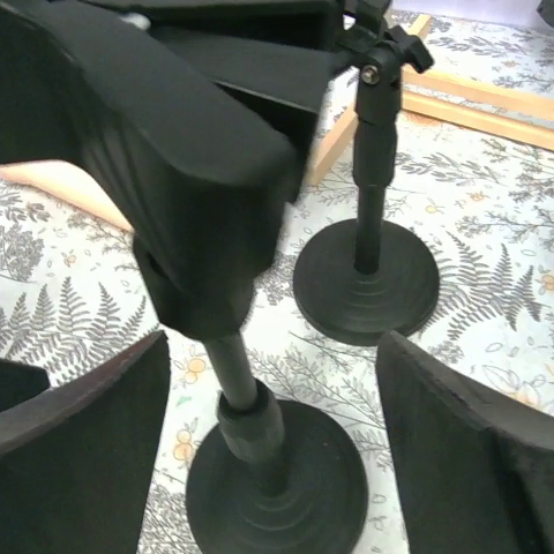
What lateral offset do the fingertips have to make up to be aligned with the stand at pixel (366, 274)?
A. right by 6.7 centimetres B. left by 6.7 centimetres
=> A.
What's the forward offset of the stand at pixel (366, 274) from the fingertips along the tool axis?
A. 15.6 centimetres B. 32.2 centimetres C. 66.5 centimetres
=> A.
